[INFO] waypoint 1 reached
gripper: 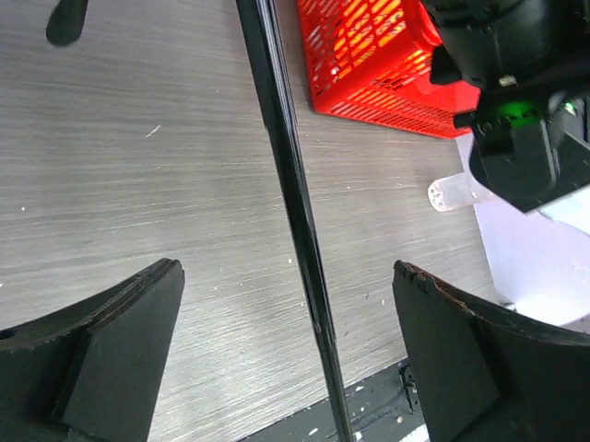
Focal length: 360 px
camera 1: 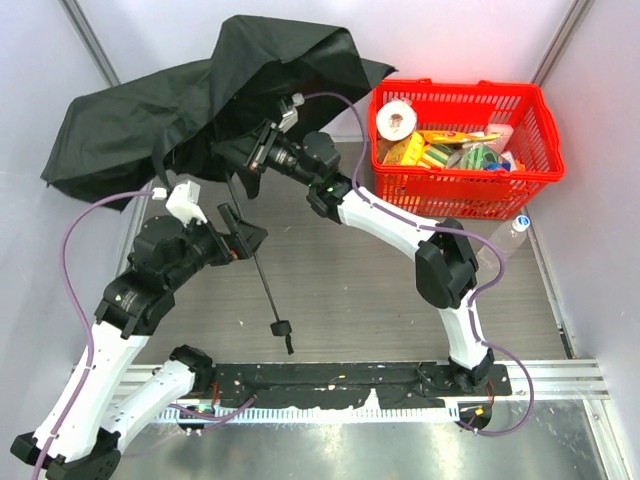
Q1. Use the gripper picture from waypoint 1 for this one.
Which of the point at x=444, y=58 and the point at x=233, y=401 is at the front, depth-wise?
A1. Looks like the point at x=444, y=58.

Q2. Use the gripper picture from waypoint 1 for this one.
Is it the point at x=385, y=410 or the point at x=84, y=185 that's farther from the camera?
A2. The point at x=385, y=410 is deeper.

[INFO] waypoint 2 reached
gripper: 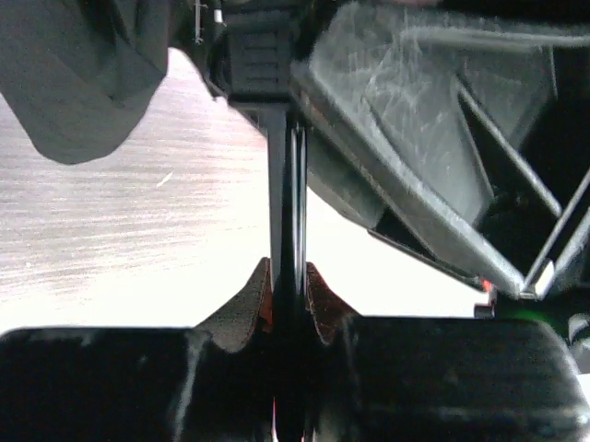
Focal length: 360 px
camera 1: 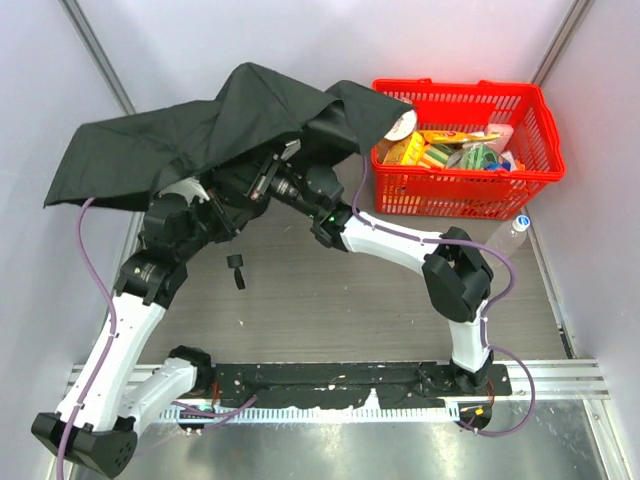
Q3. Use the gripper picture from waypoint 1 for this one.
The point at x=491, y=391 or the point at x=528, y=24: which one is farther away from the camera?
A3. The point at x=528, y=24, by depth.

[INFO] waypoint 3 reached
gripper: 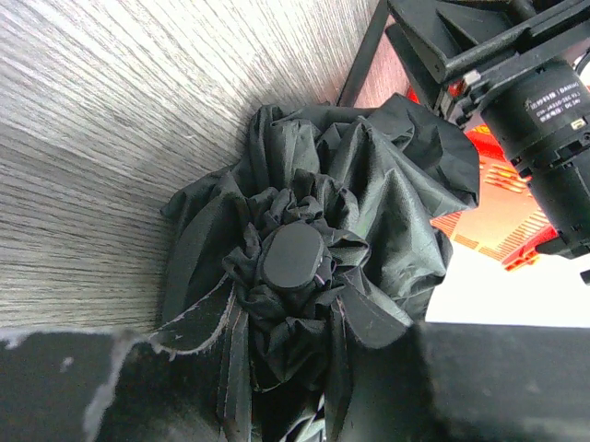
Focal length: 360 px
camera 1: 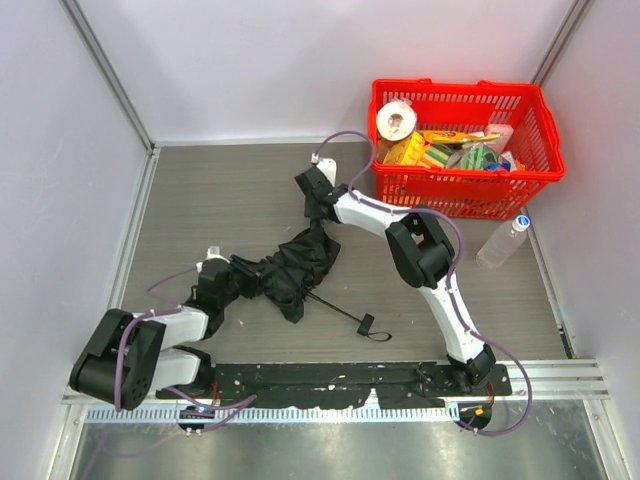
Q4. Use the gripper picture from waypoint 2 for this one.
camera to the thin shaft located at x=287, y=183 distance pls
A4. The thin shaft located at x=287, y=183 sits about 9.2 centimetres away.

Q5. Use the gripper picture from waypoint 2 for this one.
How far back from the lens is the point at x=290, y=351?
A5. 9.9 centimetres from the camera.

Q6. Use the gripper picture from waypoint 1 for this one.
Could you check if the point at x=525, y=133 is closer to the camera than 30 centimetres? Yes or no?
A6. Yes

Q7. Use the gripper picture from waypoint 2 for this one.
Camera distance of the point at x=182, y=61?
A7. The depth is 47.5 centimetres.

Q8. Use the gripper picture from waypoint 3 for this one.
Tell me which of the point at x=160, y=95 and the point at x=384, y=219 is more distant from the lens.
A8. The point at x=384, y=219 sits farther back.

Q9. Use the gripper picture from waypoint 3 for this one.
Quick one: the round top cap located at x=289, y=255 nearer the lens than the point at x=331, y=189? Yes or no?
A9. Yes

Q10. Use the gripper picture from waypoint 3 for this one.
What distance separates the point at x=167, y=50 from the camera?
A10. Approximately 11.1 centimetres.

